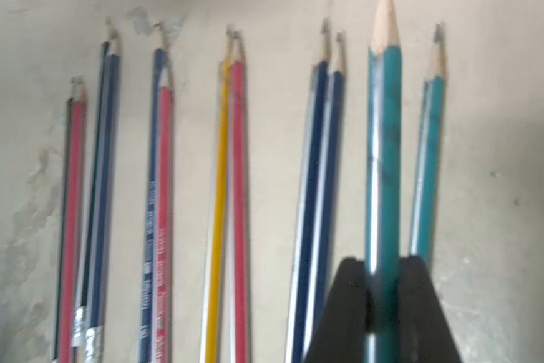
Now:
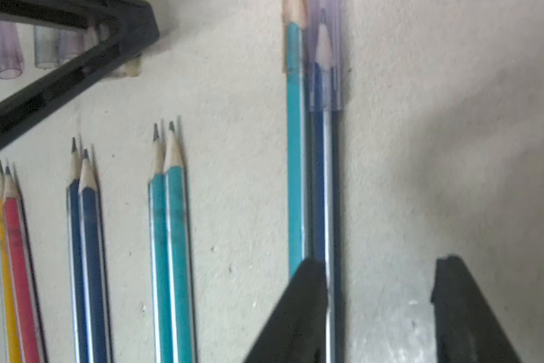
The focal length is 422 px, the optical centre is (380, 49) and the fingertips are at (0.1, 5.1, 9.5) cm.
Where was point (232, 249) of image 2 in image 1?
[522, 182]
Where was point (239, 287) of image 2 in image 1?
[526, 225]
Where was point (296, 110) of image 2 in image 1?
out of view
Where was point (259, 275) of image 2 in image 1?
out of view
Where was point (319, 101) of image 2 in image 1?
out of view
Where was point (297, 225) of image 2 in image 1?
out of view
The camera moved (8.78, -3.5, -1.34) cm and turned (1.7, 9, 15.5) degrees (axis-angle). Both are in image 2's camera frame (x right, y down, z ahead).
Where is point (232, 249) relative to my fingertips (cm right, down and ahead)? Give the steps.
In image 1: (522, 182)
Lens distortion: small
With the camera's turn undone = (522, 182) rotated by (-1.7, -9, -15.5) degrees = (483, 157)
Shift in x = 483 - 232 = 251 px
Pixels from centre = 483 - 380 = 103 px
Depth = (focal length * move right - pixels from centre * move ahead) / shift = (422 * 8.78 - 103 * (-1.34)) / 251 = (3705.16 - (-138.02)) / 251 = 3843.18 / 251 = 15.3 cm
Right of the camera ≈ -5.4 cm
Down from the camera ≈ 6.8 cm
Offset = (right, down, depth) - fingertips = (-5.4, 6.8, 15.3) - (0.1, 5.1, 9.5) = (-5.5, 1.7, 5.8) cm
Between the fingers? no
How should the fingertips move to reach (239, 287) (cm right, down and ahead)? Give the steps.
In image 1: (526, 225)
Lens distortion: small
With the camera's turn undone = (526, 225) rotated by (-1.7, -9, -15.5) degrees = (498, 196)
Shift in x = 498 - 239 = 259 px
Pixels from centre = 498 - 380 = 118 px
Depth = (focal length * move right - pixels from centre * move ahead) / shift = (422 * 8.78 - 118 * (-1.34)) / 259 = (3705.16 - (-158.12)) / 259 = 3863.28 / 259 = 14.9 cm
Right of the camera ≈ -5.0 cm
Down from the camera ≈ 7.8 cm
Offset = (right, down, depth) - fingertips = (-5.0, 7.8, 14.9) - (0.1, 5.1, 9.5) = (-5.1, 2.7, 5.4) cm
Between the fingers? no
